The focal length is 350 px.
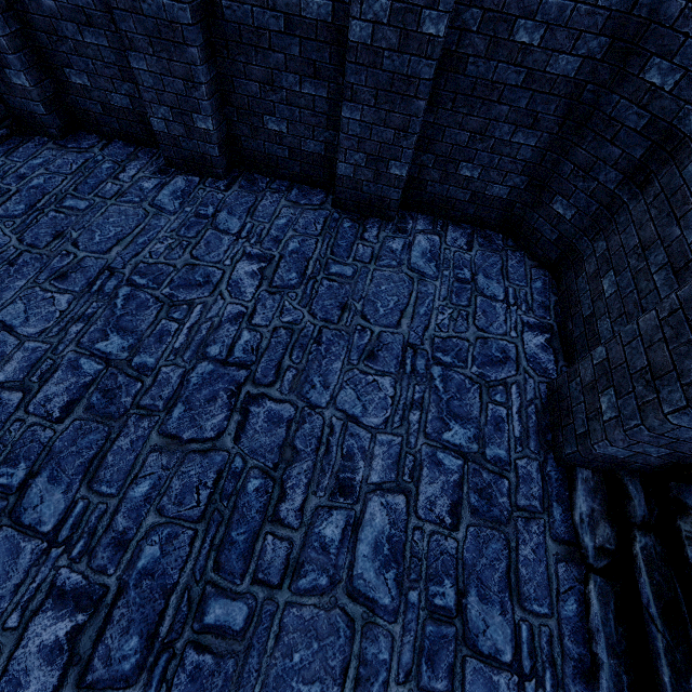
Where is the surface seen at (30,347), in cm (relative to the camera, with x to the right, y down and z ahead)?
(-333, 2, 366)

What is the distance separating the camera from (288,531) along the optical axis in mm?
3020

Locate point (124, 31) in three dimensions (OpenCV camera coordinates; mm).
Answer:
(-2616, -3716, 4094)

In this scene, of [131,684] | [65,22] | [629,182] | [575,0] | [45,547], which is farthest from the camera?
[65,22]

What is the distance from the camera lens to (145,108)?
17.1 feet

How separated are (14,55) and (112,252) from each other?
3.07 metres

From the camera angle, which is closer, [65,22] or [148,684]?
[148,684]

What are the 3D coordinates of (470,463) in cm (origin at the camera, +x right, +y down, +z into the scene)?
(127, 119, 351)

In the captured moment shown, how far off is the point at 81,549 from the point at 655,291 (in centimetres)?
551

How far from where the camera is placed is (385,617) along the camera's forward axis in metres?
2.77

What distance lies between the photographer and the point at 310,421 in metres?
3.56

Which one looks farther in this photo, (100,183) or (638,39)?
(100,183)

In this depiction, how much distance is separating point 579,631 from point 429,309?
3.40 metres

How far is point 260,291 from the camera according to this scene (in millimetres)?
4387

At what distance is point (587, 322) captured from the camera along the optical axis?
4.12m

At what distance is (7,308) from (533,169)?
21.9 ft

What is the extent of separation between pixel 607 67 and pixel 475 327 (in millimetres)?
3019

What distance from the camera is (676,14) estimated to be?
10.3 feet

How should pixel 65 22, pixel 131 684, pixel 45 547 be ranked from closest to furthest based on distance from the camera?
pixel 131 684, pixel 45 547, pixel 65 22

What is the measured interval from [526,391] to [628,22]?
3804 mm

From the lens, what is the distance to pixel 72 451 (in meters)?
3.17

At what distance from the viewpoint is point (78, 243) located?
4.48 m

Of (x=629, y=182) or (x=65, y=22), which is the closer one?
(x=629, y=182)
